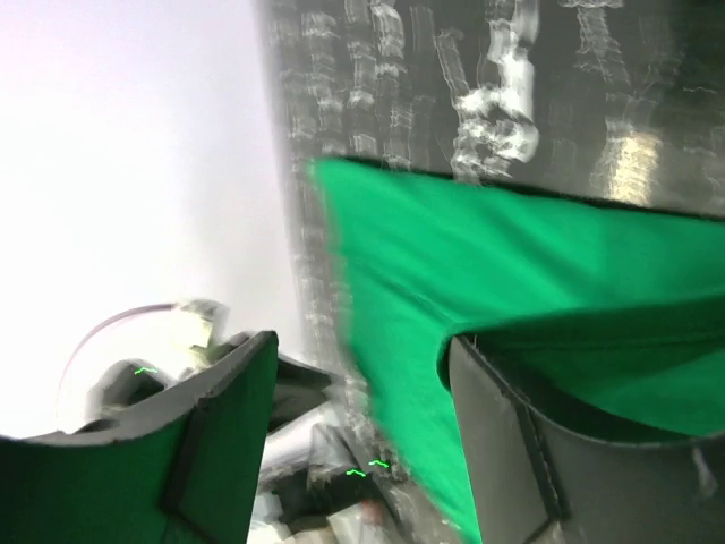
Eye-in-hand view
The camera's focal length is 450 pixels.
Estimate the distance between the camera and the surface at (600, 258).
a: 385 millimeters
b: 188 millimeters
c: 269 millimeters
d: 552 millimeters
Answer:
b
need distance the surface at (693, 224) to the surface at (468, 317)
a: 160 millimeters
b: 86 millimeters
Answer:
a
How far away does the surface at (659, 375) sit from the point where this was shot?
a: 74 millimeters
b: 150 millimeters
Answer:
b
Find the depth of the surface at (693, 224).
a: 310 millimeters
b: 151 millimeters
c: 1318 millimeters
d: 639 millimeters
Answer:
b
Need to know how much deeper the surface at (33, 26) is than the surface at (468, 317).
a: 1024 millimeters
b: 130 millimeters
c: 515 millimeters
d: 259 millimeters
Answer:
d
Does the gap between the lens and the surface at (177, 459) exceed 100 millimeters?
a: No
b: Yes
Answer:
a
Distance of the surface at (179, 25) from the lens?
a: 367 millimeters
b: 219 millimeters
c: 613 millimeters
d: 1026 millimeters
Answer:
c
